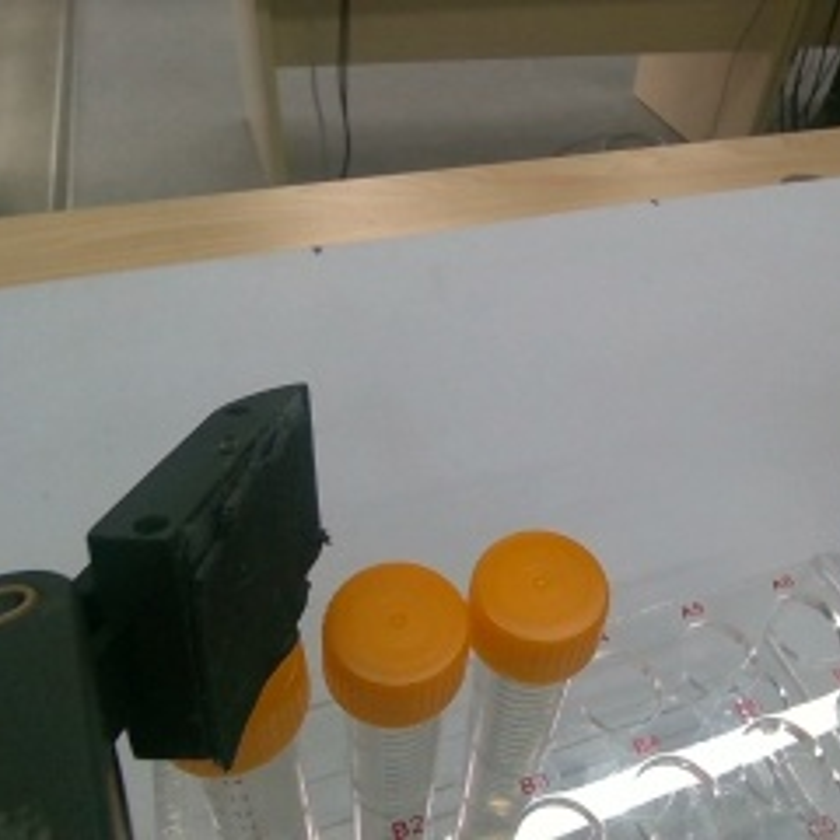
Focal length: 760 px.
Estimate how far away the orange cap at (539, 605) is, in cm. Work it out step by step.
Physical size ≈ 2.2 cm
Edges: (539, 533), (539, 684)
Apparent size = 684 − 533 = 151 px
Depth = focal length × physical size ÷ apparent size = 760 × 2.2 ÷ 151 = 11.1 cm
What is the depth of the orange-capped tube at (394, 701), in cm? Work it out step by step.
Physical size ≈ 1.5 cm
Edges: (337, 701), (449, 701)
Apparent size = 449 − 337 = 112 px
Depth = focal length × physical size ÷ apparent size = 760 × 1.5 ÷ 112 = 10.2 cm
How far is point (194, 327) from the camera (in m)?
0.334
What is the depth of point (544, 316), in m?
0.362
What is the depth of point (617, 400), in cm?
32.5
